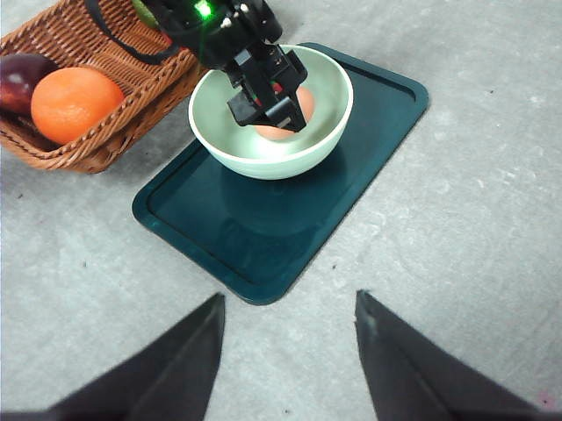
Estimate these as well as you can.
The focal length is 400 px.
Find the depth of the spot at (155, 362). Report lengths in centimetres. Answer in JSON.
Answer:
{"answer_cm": 8.3}
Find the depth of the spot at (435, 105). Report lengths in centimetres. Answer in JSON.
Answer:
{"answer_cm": 38.6}
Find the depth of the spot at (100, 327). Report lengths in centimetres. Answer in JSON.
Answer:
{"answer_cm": 30.2}
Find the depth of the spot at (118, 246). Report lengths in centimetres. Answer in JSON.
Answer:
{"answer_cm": 33.6}
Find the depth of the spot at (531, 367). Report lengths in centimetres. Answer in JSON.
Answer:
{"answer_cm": 26.2}
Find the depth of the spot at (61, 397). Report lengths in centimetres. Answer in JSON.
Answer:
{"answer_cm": 27.8}
